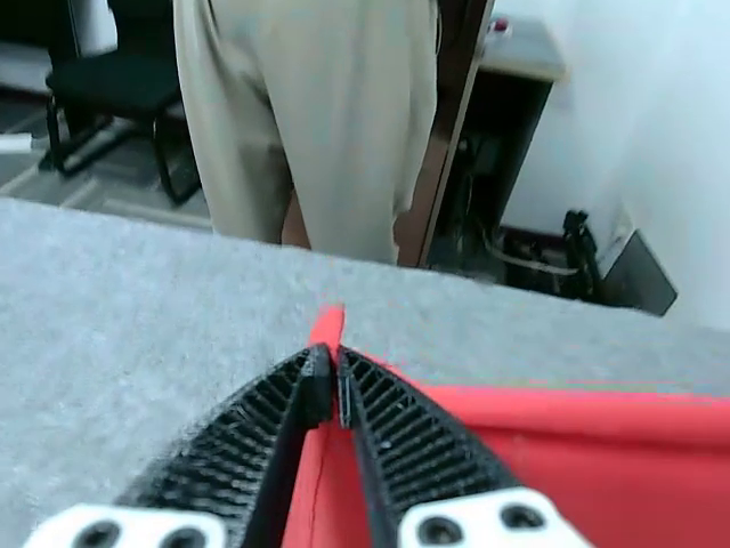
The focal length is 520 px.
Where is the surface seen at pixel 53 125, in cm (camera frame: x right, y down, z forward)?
(-116.7, -55.7, 202.8)

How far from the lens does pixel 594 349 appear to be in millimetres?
559

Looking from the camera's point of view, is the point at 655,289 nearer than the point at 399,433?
No

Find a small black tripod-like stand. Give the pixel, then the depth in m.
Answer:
(577, 246), 1.345 m

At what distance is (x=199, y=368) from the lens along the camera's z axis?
493 millimetres

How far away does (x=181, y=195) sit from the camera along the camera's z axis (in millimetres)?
2017

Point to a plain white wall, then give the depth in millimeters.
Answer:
(639,104), 1169 millimeters

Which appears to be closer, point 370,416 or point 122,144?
point 370,416

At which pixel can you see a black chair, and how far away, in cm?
(108, 81), 179.9 cm

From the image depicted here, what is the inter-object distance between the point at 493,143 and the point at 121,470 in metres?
1.286

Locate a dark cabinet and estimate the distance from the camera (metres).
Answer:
[502, 136], 1.429 metres

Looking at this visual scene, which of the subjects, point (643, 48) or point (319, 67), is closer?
point (319, 67)

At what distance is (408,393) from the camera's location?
0.359 feet

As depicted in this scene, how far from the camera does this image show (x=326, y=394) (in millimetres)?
125

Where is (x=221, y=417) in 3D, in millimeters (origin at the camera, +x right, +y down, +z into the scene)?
(-26, 29, 102)

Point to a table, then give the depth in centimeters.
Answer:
(104, 308), 53.8 centimeters

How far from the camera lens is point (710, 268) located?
2.992ft

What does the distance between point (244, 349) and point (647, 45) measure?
1.119 m

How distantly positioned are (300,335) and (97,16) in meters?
2.135

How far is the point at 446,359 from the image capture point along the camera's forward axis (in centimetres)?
53.1

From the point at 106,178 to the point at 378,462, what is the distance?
2.251 metres

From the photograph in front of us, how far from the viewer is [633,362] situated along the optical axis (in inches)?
21.63
